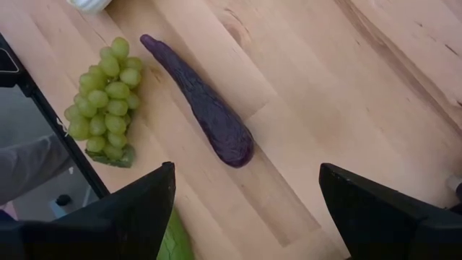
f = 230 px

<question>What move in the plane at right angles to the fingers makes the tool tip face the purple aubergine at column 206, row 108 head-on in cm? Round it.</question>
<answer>3 centimeters to the left, 0 centimeters up</answer>
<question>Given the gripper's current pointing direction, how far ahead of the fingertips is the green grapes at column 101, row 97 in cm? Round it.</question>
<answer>Approximately 13 centimeters</answer>
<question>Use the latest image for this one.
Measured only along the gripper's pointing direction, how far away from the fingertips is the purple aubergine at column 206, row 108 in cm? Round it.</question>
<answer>Approximately 11 centimeters</answer>
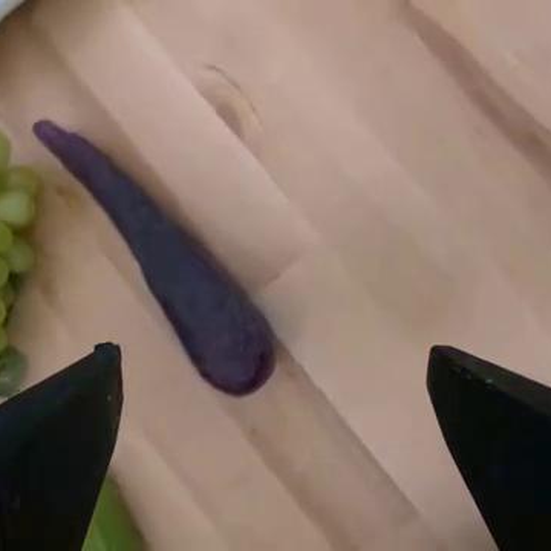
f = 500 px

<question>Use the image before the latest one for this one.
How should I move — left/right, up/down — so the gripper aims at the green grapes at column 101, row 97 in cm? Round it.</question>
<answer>14 centimeters to the left, 1 centimeter up</answer>
